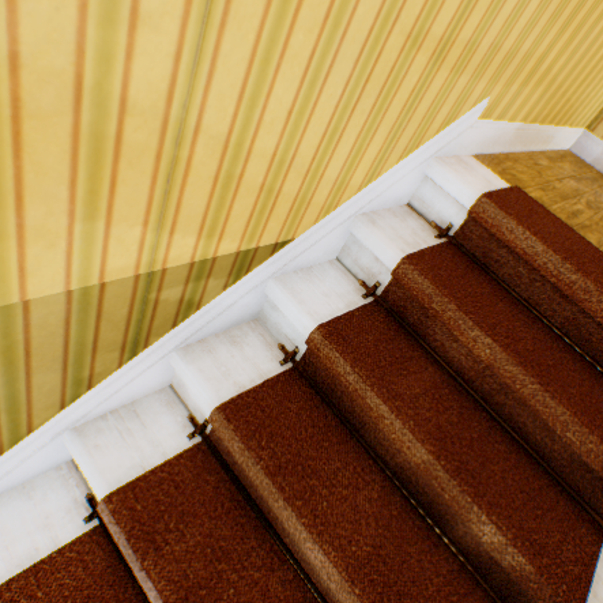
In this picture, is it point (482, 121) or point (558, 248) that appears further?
point (482, 121)

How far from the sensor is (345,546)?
1213 mm

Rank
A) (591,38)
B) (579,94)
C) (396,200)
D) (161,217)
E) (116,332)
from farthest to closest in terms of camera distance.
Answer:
(579,94), (591,38), (396,200), (116,332), (161,217)

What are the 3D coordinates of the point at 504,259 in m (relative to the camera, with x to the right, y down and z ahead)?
(0.79, -0.16, 1.67)

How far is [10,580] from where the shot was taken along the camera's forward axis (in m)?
1.26

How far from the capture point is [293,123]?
1.08 metres

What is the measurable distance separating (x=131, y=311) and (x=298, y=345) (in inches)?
24.8

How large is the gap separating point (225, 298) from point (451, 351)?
0.82m

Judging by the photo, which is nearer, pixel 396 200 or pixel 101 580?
pixel 101 580

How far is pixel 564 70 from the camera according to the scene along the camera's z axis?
2.03 meters

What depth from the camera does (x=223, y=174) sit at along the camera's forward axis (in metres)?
1.05

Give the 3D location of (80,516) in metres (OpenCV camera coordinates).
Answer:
(-0.73, 0.71, 1.45)

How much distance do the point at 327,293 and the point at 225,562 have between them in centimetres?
94

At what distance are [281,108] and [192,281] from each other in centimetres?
54

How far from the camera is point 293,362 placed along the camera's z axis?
1.61 metres

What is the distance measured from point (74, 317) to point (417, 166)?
4.30ft

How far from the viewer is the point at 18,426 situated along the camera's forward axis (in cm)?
123

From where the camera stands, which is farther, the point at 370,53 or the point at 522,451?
the point at 522,451

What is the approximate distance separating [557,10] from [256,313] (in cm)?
155

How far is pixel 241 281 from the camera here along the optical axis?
1.46m

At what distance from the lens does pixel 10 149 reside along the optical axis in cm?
70

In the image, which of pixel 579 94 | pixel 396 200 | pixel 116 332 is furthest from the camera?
pixel 579 94

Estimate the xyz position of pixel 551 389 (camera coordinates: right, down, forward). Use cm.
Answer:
(79, 28, 132)
